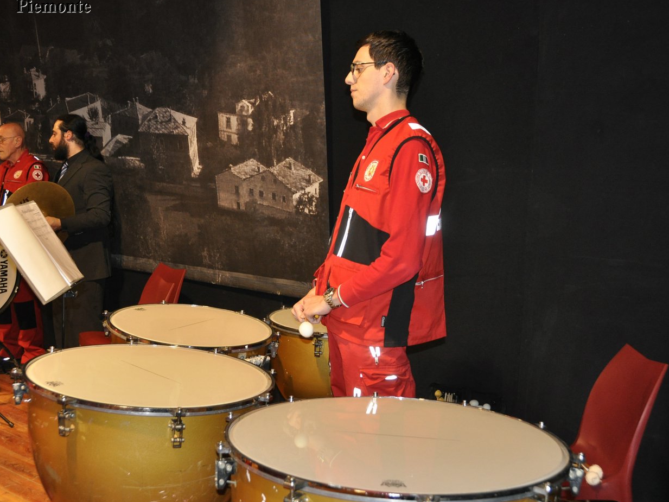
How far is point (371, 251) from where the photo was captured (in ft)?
6.67

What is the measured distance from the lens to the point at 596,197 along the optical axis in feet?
8.72

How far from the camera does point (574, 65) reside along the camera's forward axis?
264 cm

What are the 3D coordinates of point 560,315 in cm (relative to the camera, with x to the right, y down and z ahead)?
(93, 26, 281)

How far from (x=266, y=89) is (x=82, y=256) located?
162 cm

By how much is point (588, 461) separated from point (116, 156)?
11.2 ft

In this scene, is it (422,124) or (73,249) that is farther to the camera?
(73,249)

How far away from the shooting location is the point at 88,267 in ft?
13.7

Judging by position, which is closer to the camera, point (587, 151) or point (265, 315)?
point (587, 151)

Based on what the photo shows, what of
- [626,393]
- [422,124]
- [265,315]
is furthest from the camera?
[265,315]

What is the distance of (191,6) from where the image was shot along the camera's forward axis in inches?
147

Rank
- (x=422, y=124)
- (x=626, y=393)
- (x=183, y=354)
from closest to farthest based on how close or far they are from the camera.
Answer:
(x=626, y=393), (x=183, y=354), (x=422, y=124)

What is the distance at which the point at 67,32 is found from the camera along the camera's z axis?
4458mm

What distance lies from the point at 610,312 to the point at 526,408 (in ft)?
1.90

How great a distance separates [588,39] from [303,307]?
154 centimetres

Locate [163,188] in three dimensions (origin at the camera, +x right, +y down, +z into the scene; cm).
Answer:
(-104, -38, 417)

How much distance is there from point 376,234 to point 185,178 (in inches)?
89.2

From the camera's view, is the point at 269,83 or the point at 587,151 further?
the point at 269,83

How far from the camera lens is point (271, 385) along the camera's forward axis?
82.8 inches

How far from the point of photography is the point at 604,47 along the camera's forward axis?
257 cm

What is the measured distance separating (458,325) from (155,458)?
5.24 feet

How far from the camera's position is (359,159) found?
217cm

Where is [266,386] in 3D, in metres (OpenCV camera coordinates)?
(-0.21, 0.41, 2.09)
